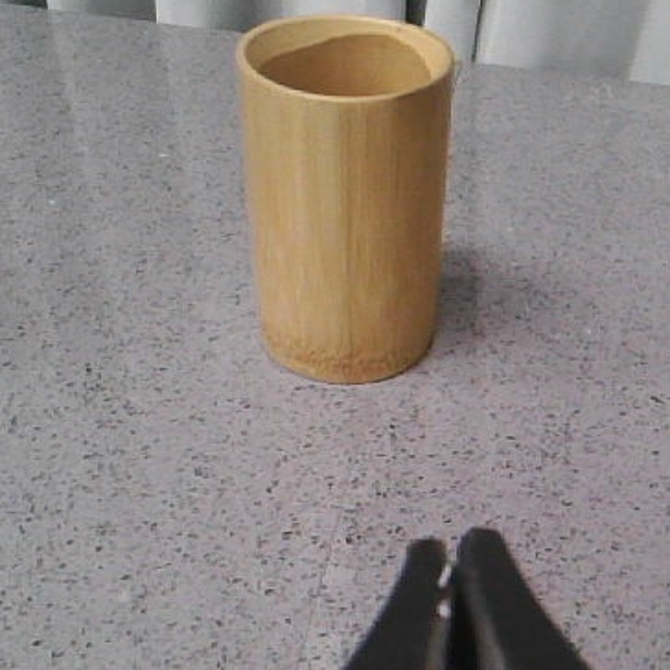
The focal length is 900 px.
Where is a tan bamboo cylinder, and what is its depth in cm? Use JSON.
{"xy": [348, 196], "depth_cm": 32.9}
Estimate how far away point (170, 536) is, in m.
0.317
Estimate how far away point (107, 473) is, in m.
0.337
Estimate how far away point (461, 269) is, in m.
0.463
